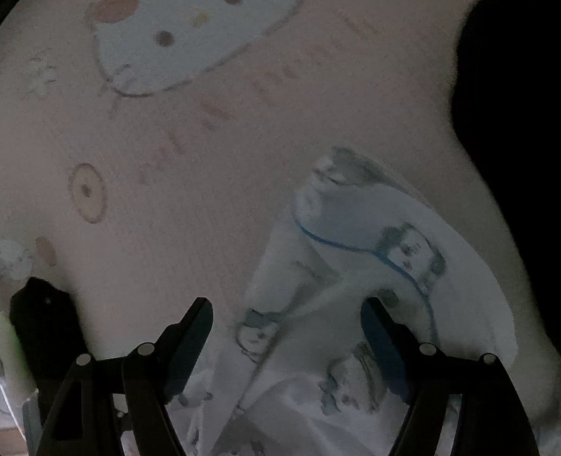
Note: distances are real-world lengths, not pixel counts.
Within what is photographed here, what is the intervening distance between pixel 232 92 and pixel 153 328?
0.244 meters

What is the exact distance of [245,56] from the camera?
0.522 ft

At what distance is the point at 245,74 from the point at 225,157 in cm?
7.2

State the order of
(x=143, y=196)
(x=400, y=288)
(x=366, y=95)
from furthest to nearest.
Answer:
(x=143, y=196), (x=366, y=95), (x=400, y=288)

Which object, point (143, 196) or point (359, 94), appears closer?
point (359, 94)

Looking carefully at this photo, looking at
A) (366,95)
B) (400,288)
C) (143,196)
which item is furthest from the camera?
(143,196)

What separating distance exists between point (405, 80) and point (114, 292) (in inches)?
14.03

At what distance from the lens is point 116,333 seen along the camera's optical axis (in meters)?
0.239

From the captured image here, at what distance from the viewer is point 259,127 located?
161 mm

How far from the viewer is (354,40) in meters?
0.134

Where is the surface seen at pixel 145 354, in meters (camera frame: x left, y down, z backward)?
(0.048, 0.045, -0.066)

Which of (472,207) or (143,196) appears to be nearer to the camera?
(472,207)

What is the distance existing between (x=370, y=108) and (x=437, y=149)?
0.171ft

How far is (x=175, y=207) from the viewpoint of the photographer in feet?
0.624

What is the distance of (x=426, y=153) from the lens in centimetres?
12.5

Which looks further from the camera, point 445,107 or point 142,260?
point 142,260

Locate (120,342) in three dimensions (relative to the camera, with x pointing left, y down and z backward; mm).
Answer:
(215, 152, -238)

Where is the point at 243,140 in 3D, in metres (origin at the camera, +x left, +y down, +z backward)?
(0.028, -0.064, -0.165)

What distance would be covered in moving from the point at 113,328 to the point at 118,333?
11mm

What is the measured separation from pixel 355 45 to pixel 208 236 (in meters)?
0.189

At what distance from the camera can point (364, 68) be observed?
0.135 meters

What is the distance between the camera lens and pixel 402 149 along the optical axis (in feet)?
0.428

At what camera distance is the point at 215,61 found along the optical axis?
0.161 m
